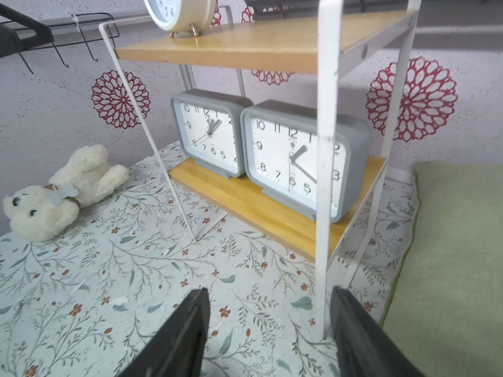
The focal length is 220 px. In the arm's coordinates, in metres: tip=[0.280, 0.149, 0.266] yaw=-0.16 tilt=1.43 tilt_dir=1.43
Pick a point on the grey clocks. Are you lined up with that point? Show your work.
Grey clocks: pixel (280, 159)
Where the gripper would land if lowered vertically: below the picture
Gap right in the picture ≈ 0.005 m
Gap up in the picture ≈ 0.188 m
Picture right, in the arm's axes = (cos(yaw), sin(yaw)) = (cos(-0.16), sin(-0.16)) = (0.987, -0.159)
Picture up, in the arm's axes = (-sin(yaw), cos(yaw)) = (0.159, 0.987)
Move = gap right · picture right + gap up · picture up = 0.005 · (0.987, -0.159) + 0.188 · (0.159, 0.987) = (0.035, 0.185) m
Goal = tip + move = (0.280, 0.149) + (0.035, 0.185) = (0.315, 0.334) m
Distance to move = √(0.035² + 0.185²) = 0.188 m
Lined up (within 0.02 m)? 0.188 ≥ 0.02, so no
